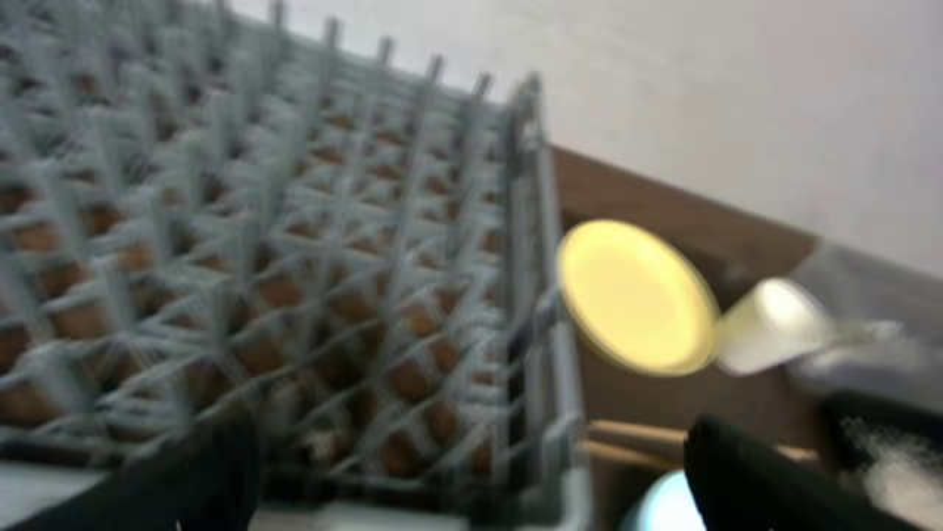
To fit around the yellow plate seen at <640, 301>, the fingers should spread 190 millimeters.
